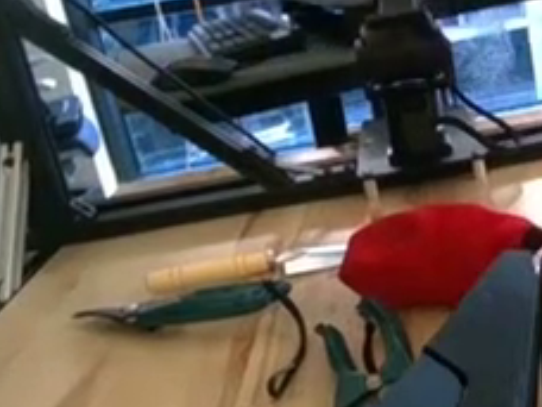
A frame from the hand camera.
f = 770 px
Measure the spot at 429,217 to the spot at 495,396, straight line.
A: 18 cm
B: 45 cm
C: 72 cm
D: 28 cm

B

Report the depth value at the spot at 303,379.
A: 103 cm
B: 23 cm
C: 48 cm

C

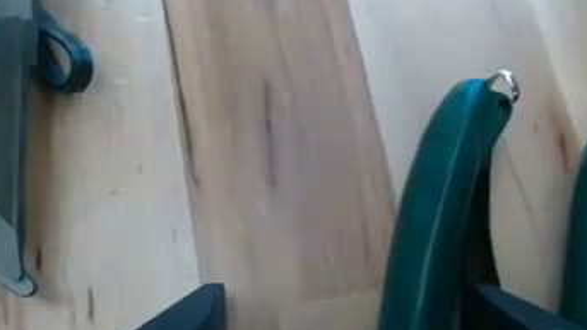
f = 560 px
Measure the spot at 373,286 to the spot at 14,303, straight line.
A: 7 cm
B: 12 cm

A

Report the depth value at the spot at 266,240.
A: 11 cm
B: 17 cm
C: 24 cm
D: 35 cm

A

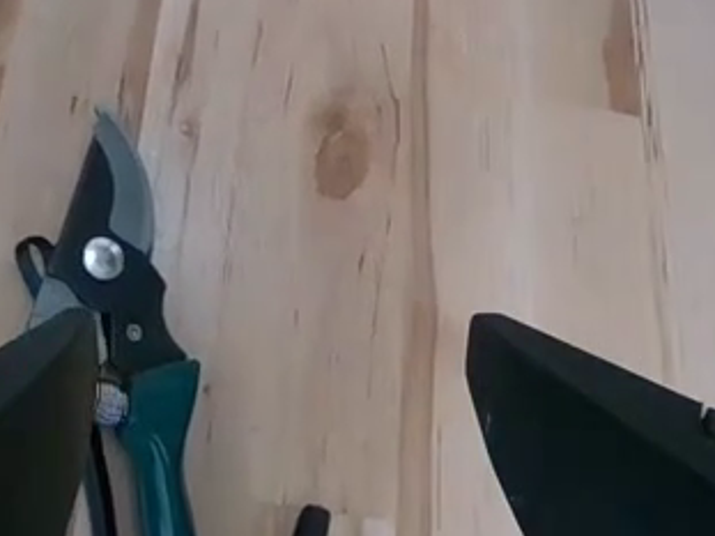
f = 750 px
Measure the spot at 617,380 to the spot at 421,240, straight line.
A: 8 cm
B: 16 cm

B

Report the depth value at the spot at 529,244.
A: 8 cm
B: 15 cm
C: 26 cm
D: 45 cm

C

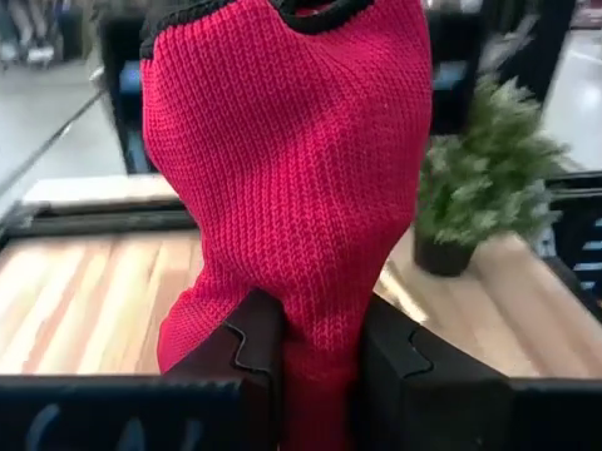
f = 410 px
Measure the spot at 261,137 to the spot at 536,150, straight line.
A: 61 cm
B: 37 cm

B

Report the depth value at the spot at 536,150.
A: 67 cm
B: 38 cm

B

